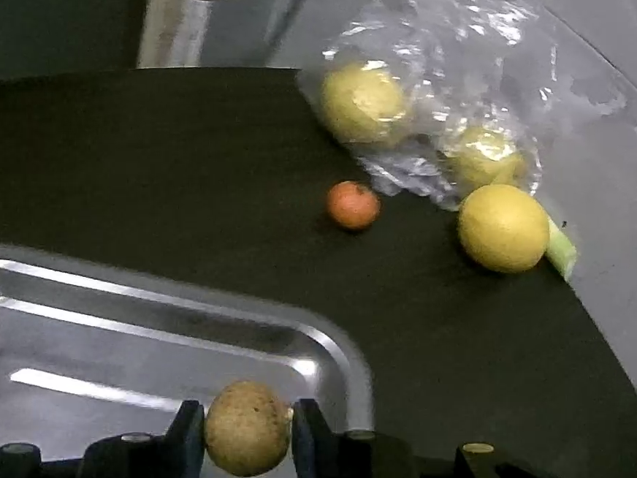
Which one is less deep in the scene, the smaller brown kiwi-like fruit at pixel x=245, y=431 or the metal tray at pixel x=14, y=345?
That's the smaller brown kiwi-like fruit.
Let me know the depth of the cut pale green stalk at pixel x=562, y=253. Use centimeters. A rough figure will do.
I'd estimate 34 cm.
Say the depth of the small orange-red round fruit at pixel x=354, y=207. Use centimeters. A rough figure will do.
Its depth is about 30 cm.
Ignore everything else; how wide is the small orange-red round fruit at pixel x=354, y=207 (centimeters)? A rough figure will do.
Around 3 cm across.
